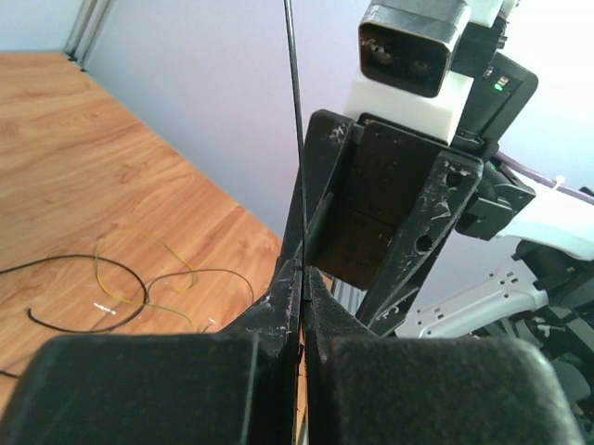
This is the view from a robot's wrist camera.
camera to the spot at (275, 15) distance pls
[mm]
656mm.
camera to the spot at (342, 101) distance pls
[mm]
698mm.
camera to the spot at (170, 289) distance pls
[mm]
496mm.
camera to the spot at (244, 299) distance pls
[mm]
578mm.
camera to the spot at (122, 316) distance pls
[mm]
425mm.
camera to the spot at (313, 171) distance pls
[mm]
189mm.
